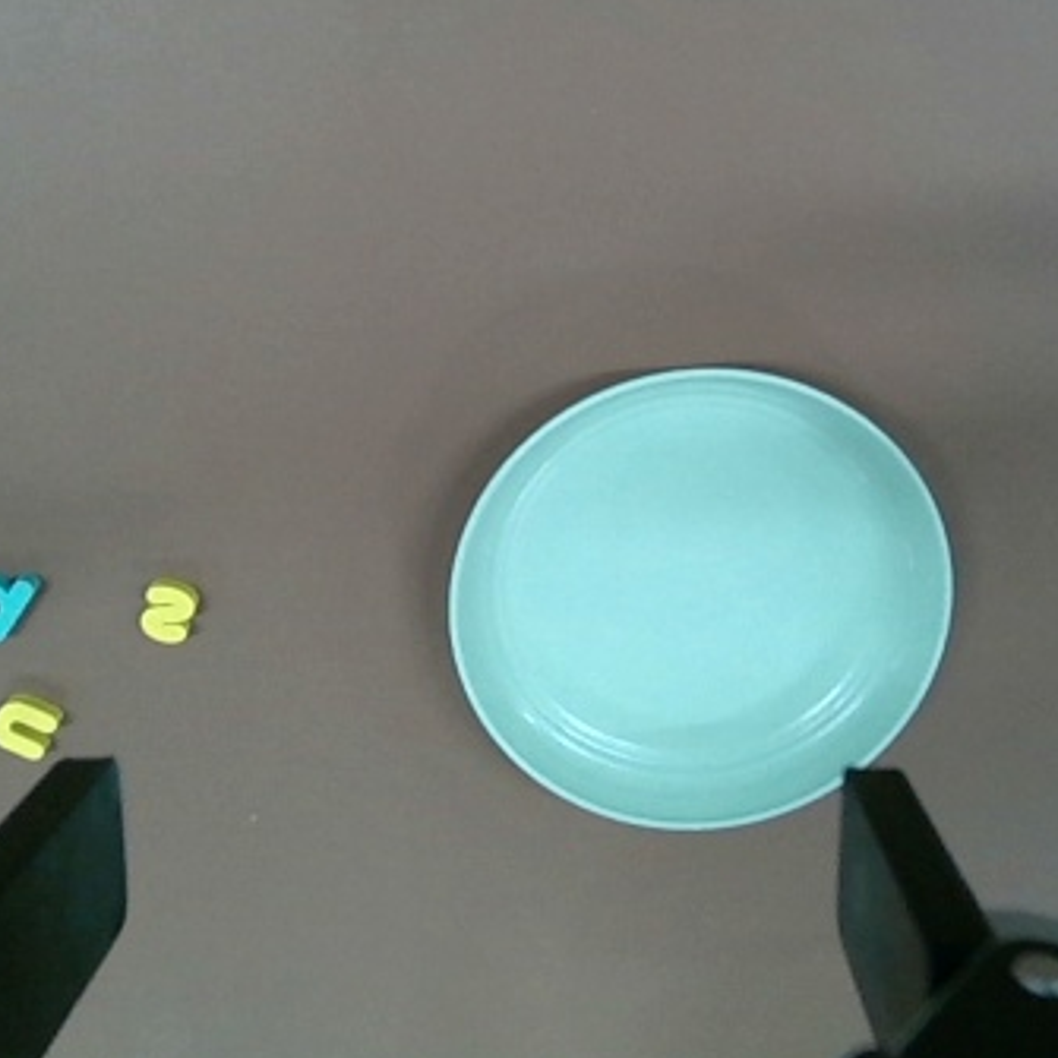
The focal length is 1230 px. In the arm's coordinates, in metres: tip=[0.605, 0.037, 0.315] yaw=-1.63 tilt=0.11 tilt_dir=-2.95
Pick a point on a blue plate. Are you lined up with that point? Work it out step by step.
Blue plate: at (702, 573)
Spot straight below the gripper: (513, 324)
Gap right in the image ≈ 0.073 m
Gap up in the image ≈ -0.105 m
Image right, in the arm's axes = (cos(yaw), sin(yaw)) = (cos(-1.63), sin(-1.63)) = (-0.059, -0.998)
Image up, in the arm's axes = (-sin(yaw), cos(yaw)) = (0.998, -0.059)
Move = gap right × image right + gap up × image up = 0.073 × (-0.059, -0.998) + (-0.105) × (0.998, -0.059) = (-0.109, -0.067) m
Target = tip + move = (0.605, 0.037) + (-0.109, -0.067) = (0.496, -0.030) m
Distance to move = √((-0.109)² + (-0.067)²) = 0.128 m
Lined up (within 0.02 m)? 0.128 ≥ 0.02, so no
